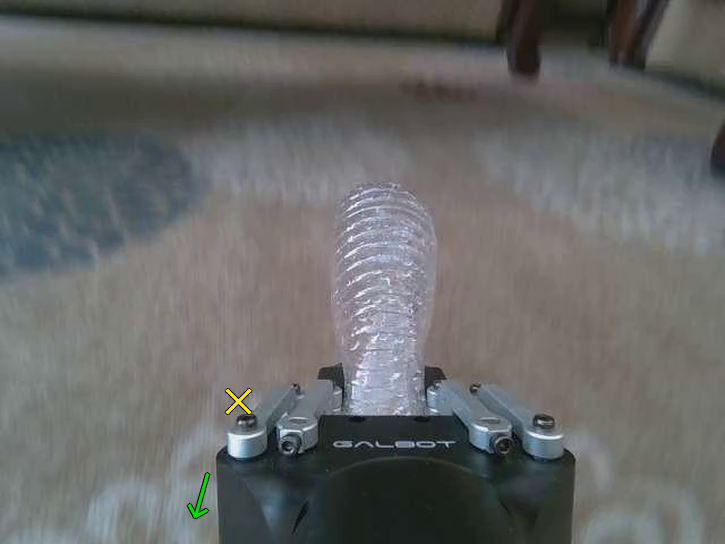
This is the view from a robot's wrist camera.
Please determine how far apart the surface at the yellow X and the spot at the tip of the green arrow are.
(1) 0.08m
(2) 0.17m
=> 1
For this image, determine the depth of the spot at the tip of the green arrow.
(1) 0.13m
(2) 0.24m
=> 2
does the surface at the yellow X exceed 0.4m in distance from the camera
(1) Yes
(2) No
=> 2
